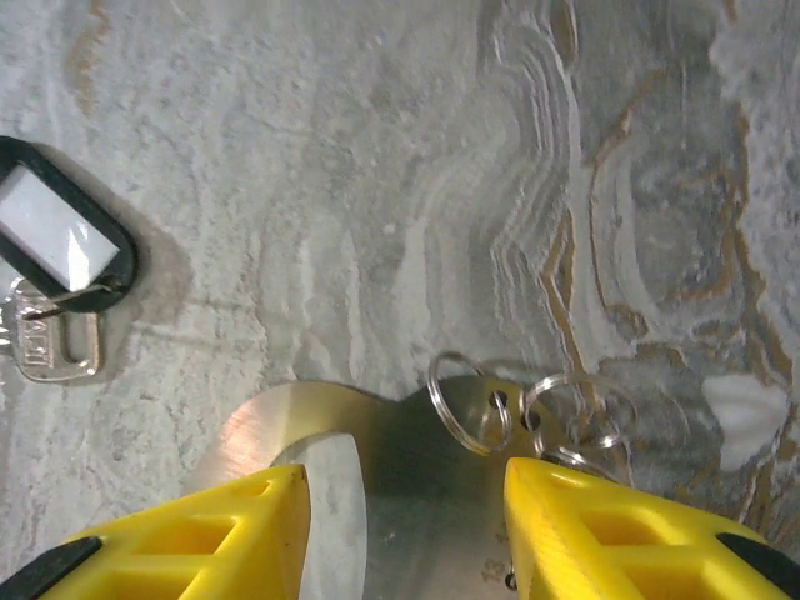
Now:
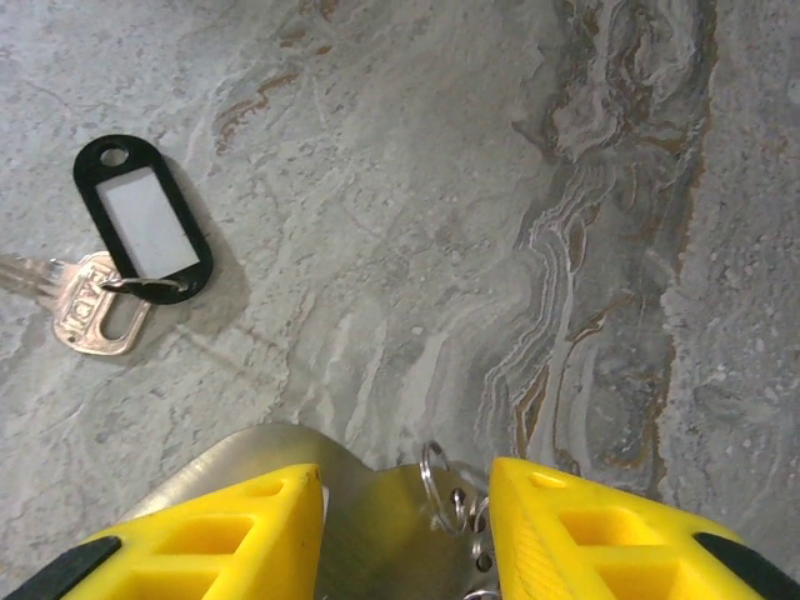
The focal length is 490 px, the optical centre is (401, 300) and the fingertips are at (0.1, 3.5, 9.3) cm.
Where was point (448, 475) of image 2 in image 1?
[481, 380]
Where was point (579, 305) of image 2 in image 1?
[589, 114]
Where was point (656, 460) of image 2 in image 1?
[748, 275]
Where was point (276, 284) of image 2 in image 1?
[213, 238]
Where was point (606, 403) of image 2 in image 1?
[661, 227]
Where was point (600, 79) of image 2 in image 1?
out of view
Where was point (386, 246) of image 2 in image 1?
[317, 141]
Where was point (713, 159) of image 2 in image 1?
out of view
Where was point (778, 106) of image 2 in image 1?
out of view
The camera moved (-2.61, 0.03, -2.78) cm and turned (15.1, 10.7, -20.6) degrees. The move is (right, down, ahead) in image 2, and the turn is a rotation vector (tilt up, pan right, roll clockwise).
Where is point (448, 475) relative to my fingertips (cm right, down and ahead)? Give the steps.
Same point in image 1: (481, 380)
Lens distortion: small
With the camera's turn undone = (481, 380) rotated by (-15.1, -10.7, 20.6) degrees = (333, 527)
Disparity in x = 333 - 448 = -115 px
Pixels from centre = 333 - 401 = -68 px
Depth = (focal length * move right - pixels from centre * move ahead) / disparity = (490 * (-2.61) - (-68) * (-2.78)) / (-115) = (-1278.9 - 189.04) / (-115) = -1467.94 / (-115) = 12.8 cm
Right of the camera = (x - centre x) * depth / focal length = (448 - 401) * 12.8 / 490 = 1.2 cm
Down from the camera = (y - centre y) * depth / focal length = (475 - 300) * 12.8 / 490 = 4.6 cm
Offset = (right, down, depth) - fingertips = (1.2, 4.6, 12.8) - (0.1, 3.5, 9.3) = (1.1, 1.1, 3.5) cm
Is that point where the fingertips would close? no
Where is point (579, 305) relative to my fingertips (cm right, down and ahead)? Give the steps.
Same point in image 1: (589, 114)
Lens distortion: small
With the camera's turn undone = (589, 114) rotated by (-15.1, -10.7, 20.6) degrees = (511, 309)
Disparity in x = 511 - 579 = -68 px
Pixels from centre = 511 - 401 = 110 px
Depth = (focal length * move right - pixels from centre * move ahead) / disparity = (490 * (-2.61) - 110 * (-2.78)) / (-68) = (-1278.9 - (-305.8)) / (-68) = -973.1 / (-68) = 14.3 cm
Right of the camera = (x - centre x) * depth / focal length = (579 - 401) * 14.3 / 490 = 5.2 cm
Down from the camera = (y - centre y) * depth / focal length = (305 - 300) * 14.3 / 490 = 0.1 cm
Offset = (right, down, depth) - fingertips = (5.2, 0.1, 14.3) - (0.1, 3.5, 9.3) = (5.1, -3.4, 5.0) cm
Is that point where the fingertips would close? no
